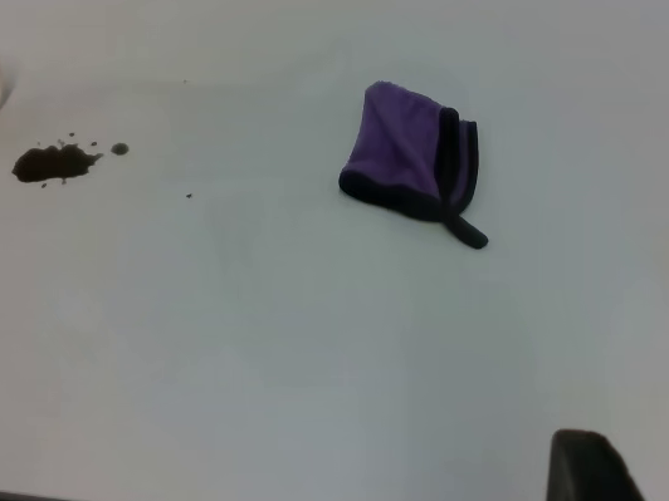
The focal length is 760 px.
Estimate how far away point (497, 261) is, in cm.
57.0
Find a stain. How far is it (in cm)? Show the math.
Location: (52, 162)
Edges: (14, 167), (99, 158)
Apparent size = √((99 − 14)² + (167 − 158)²) = 85 px
True size ≈ 6.6 cm
Depth = focal length × true size / apparent size = 760 × 6.6 / 85 = 59.0 cm
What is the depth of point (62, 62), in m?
0.673
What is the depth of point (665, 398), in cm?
51.4
